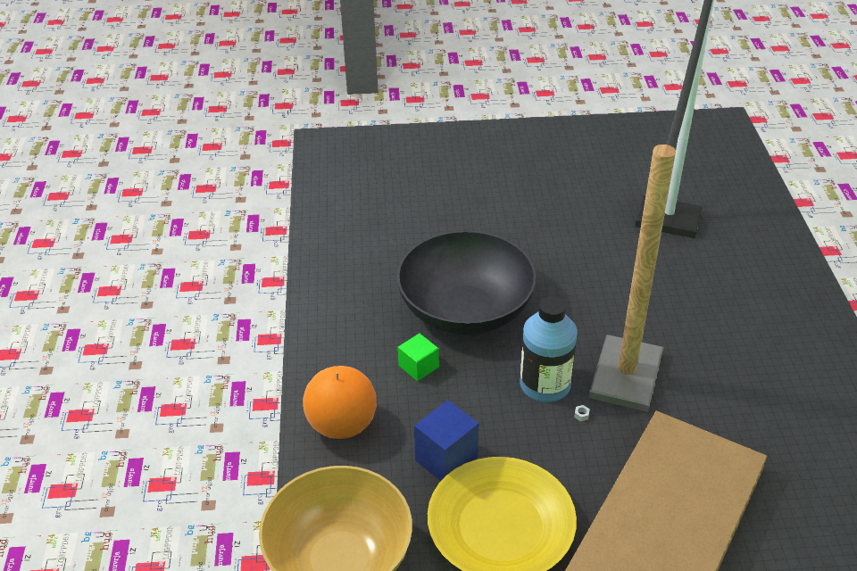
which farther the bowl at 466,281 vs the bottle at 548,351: bowl
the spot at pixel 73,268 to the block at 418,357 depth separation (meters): 1.16
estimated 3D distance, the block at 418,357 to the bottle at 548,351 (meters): 0.16
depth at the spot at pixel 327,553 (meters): 1.07
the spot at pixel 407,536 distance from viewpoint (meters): 1.03
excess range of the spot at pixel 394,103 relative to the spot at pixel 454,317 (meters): 1.57
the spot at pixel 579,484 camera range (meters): 1.14
